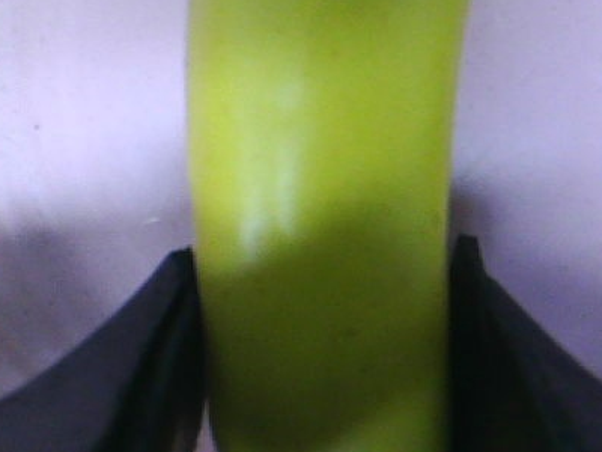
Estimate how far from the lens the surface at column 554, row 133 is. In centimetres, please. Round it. 13 cm
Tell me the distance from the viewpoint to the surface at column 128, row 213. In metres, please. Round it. 0.13 m
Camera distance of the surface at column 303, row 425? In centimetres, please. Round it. 10 cm
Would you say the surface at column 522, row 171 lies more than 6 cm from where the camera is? yes
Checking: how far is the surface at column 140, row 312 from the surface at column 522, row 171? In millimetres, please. 69 mm
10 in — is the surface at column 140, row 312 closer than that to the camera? yes
